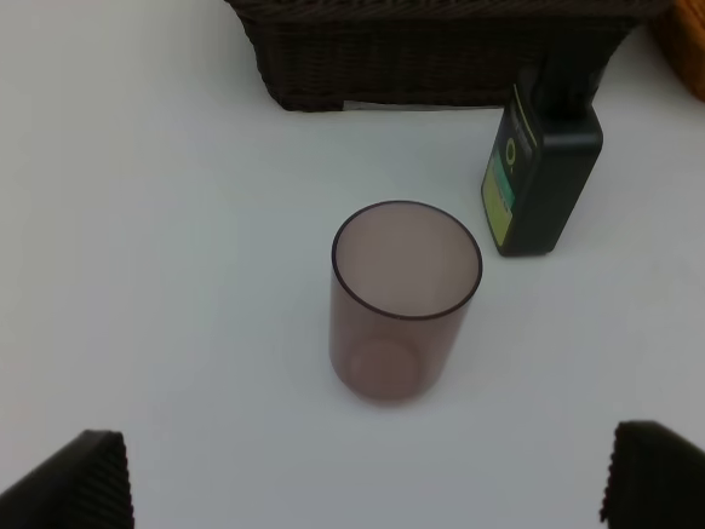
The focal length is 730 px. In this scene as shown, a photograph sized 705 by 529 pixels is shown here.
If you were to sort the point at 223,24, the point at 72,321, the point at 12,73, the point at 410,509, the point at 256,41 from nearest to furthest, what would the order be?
the point at 410,509 → the point at 72,321 → the point at 256,41 → the point at 12,73 → the point at 223,24

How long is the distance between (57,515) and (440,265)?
0.290 metres

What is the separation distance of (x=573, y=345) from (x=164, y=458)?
0.790 ft

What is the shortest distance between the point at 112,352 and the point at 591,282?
0.968ft

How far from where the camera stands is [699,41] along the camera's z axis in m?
0.580

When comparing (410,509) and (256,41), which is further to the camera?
(256,41)

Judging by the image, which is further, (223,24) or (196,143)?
(223,24)

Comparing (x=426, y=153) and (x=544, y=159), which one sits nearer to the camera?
(x=544, y=159)

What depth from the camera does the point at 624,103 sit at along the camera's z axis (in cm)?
59.4

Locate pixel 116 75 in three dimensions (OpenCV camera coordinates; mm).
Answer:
(-181, -145, 570)

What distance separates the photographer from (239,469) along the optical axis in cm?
37.3

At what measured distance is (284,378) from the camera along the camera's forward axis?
40.9 centimetres

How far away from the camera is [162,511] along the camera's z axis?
1.172 feet

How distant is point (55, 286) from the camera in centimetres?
43.9

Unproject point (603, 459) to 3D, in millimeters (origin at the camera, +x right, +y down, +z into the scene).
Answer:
(133, 103, 392)

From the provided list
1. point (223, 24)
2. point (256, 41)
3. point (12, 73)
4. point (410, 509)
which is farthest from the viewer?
point (223, 24)

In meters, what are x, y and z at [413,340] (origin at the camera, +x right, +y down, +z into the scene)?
(0.028, 0.035, 0.337)

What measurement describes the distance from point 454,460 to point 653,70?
41.1 centimetres

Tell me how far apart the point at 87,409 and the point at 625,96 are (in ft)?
1.537

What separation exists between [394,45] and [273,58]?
0.276 feet

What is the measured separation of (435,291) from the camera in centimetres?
38.1

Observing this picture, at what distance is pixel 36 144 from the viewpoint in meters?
0.515

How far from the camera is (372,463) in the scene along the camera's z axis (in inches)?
15.01
